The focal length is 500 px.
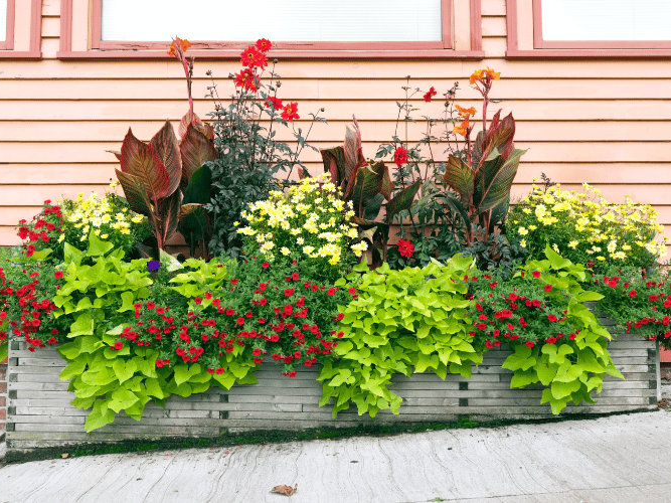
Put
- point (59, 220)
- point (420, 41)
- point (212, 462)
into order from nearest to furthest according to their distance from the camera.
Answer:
point (212, 462)
point (59, 220)
point (420, 41)

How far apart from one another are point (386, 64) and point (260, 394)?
2.30 meters

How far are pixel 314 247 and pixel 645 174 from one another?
92.6 inches

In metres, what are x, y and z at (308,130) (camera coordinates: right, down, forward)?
(-0.18, -0.82, 3.37)

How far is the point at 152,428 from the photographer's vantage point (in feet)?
8.15

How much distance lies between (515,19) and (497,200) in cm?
139

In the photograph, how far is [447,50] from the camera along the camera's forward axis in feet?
11.0

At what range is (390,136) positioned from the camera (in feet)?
11.1

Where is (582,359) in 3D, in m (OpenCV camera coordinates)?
(1.20, 0.52, 2.43)

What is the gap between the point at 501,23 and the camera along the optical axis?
11.1 ft

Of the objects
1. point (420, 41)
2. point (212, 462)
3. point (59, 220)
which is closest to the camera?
point (212, 462)

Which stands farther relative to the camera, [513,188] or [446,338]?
[513,188]

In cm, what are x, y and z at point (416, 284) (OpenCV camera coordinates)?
(41, 17, 253)

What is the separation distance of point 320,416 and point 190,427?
650mm

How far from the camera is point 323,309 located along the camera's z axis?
2.44 m

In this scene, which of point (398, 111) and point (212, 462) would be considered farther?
point (398, 111)

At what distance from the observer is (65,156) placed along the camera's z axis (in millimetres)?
3320

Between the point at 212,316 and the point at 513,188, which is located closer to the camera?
the point at 212,316

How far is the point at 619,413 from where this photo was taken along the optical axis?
101 inches

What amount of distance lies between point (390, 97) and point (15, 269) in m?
2.45

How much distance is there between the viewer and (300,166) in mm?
3291

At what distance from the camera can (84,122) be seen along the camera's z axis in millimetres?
3337

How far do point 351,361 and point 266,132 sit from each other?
5.66 ft
